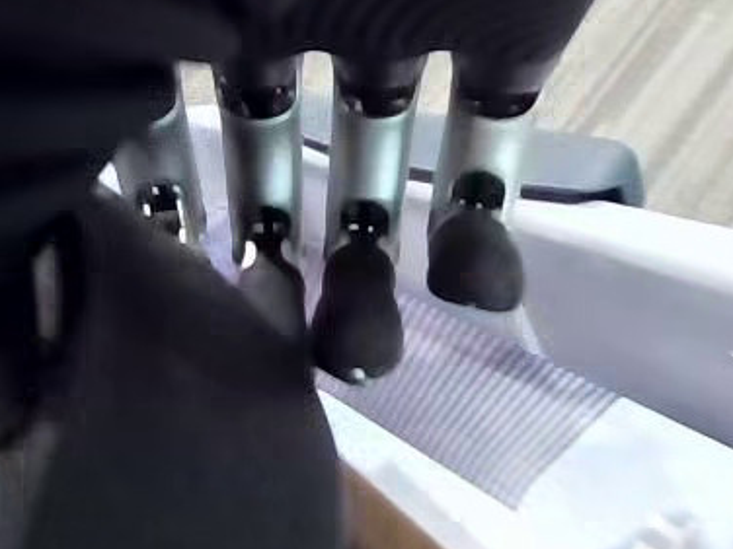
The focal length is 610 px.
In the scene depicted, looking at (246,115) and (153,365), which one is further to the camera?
(246,115)

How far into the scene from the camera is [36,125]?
0.058m

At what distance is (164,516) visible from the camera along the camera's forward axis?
70 mm

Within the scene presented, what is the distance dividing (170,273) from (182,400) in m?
0.018

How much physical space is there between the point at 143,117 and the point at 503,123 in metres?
0.076

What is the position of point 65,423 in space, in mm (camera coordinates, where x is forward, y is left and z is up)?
(67, 34, -17)

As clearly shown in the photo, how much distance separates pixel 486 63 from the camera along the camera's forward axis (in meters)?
0.099

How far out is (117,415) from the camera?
0.231ft

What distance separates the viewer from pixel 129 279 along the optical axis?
0.077 meters

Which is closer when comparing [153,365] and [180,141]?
[153,365]

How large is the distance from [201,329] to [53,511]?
0.028 meters

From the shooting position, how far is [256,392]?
0.086 meters

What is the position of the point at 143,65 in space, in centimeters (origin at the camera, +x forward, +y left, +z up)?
(6.2, 2.3, 2.2)

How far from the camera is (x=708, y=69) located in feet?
2.828

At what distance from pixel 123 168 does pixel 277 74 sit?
0.040m

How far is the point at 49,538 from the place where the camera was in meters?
0.065

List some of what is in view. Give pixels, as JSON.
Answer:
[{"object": "white box wall", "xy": [685, 361]}]

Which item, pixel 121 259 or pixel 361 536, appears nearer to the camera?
pixel 121 259
